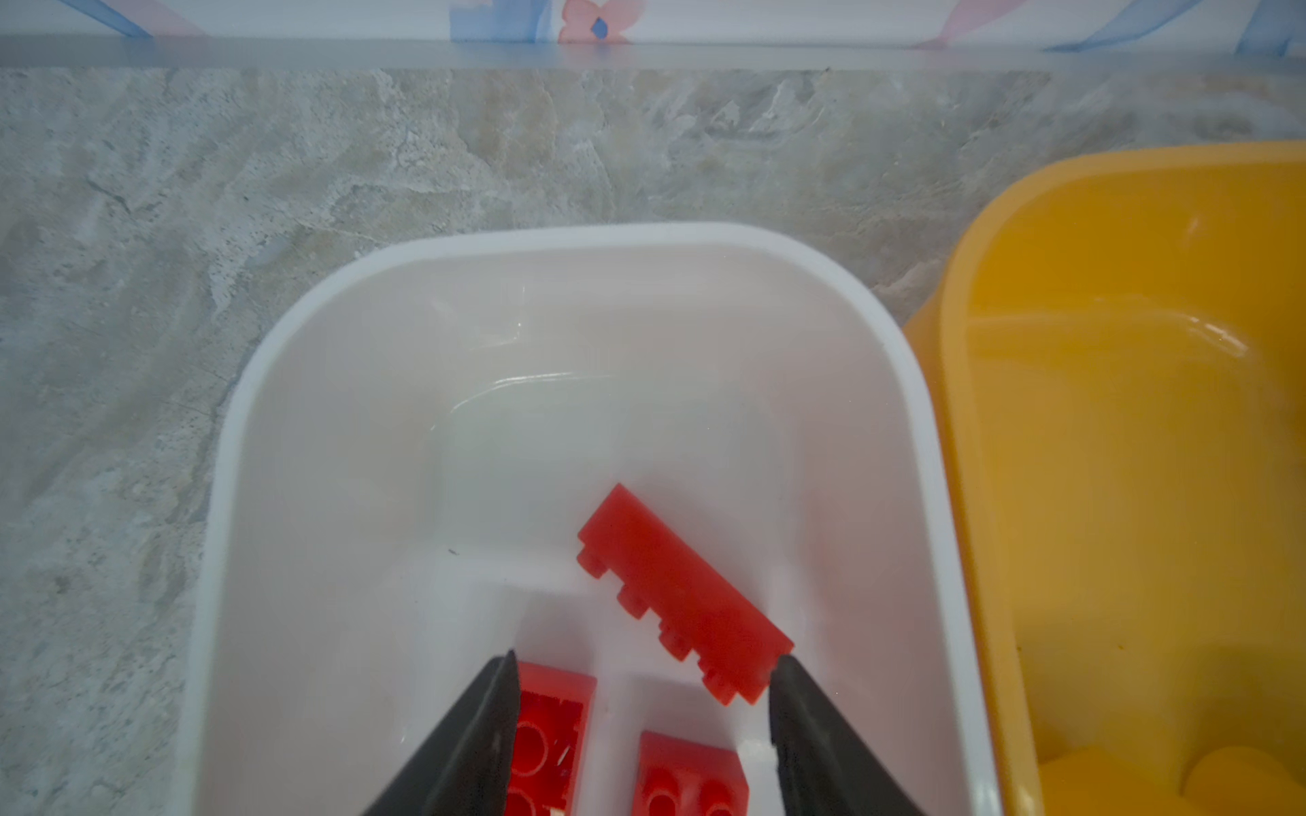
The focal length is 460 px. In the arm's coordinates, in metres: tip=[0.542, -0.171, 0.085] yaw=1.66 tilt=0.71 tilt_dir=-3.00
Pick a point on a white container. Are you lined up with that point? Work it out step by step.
White container: pixel (483, 378)
Spot straight below the gripper: (645, 628)
Offset right in the image: about -0.059 m
Offset up in the image: about 0.081 m
Image right, in the arm's axes = (cos(yaw), sin(yaw)) = (cos(1.66), sin(1.66)) = (-0.089, 0.996)
Image up, in the arm's axes = (-sin(yaw), cos(yaw)) = (-0.996, -0.089)
Move = offset right * image right + offset up * image up = -0.059 * (-0.089, 0.996) + 0.081 * (-0.996, -0.089) = (-0.075, -0.066) m
New position = tip + move = (0.542, -0.171) + (-0.075, -0.066) = (0.467, -0.237) m
Distance to move = sqrt((-0.075)^2 + (-0.066)^2) = 0.100 m
Lined up (within 0.02 m)? 0.100 >= 0.02, so no
